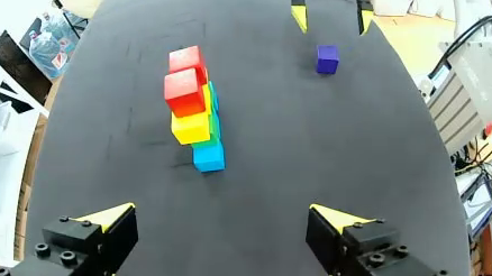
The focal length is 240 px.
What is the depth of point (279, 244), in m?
0.23
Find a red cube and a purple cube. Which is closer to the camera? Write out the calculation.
Red cube: at (183, 97), depth: about 20.1 cm
Purple cube: at (328, 55), depth: about 30.6 cm
Compare the depths: 20.1 < 30.6
Closer to the camera: red cube
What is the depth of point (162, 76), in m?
0.38
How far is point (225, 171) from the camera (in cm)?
28.2
